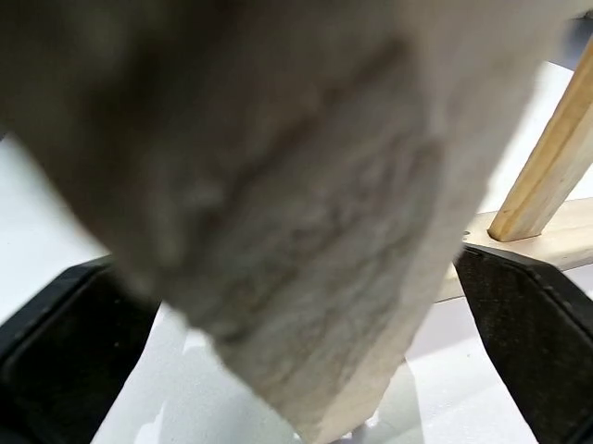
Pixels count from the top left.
Which is nearer to the camera, would you say: the surface at (547, 253) or the surface at (432, 400)? Answer in JSON.

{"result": "surface at (432, 400)"}

What is the distance between the camera and the surface at (519, 402) (cm)? Answer in JSON.

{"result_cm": 6.7}

Checking: how far is the surface at (547, 253) from the surface at (98, 120) (cm)? Answer in JSON.

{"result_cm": 18.9}

